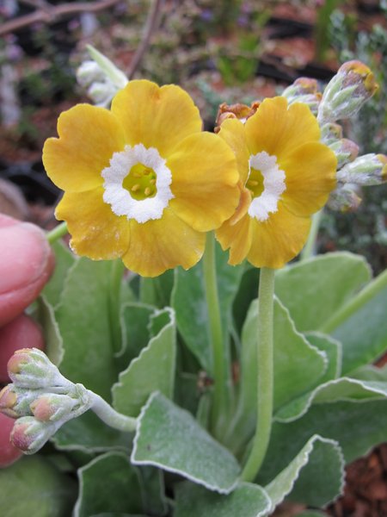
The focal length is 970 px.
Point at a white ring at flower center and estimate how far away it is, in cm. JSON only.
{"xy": [124, 195], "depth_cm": 15.2}
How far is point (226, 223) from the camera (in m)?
0.142
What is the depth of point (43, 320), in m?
0.194
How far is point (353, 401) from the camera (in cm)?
18.6
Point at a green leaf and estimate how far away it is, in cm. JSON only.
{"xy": [287, 370], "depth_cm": 18.9}
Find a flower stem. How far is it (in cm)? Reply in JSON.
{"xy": [262, 375], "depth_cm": 16.6}
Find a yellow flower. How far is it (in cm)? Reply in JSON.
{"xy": [141, 178], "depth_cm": 15.6}
